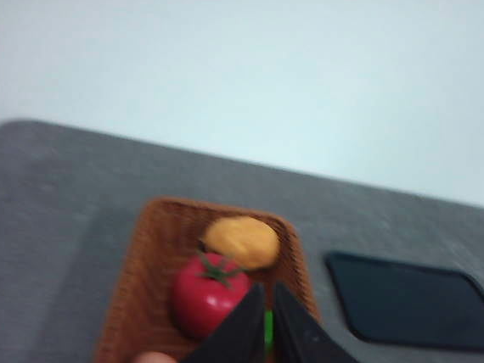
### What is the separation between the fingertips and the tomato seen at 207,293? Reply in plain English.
roughly 10 inches

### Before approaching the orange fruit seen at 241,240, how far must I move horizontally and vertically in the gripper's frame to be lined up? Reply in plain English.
In the gripper's own frame, pointing the fingers straight at the orange fruit seen at 241,240 calls for a shift of 1 inch to the left and 5 inches down.

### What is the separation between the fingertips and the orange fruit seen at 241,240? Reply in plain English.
roughly 13 inches

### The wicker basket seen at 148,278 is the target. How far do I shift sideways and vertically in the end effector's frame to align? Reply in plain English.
It's 5 inches to the left and 6 inches down.

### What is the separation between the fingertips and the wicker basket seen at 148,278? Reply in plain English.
roughly 13 inches

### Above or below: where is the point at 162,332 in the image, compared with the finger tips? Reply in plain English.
In the image, the point at 162,332 is below the finger tips.

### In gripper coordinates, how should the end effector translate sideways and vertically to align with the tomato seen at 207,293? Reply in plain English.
To center the tomato seen at 207,293 on the tool axis, the gripper moves 2 inches to the left and 5 inches down.

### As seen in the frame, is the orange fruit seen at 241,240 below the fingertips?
No.

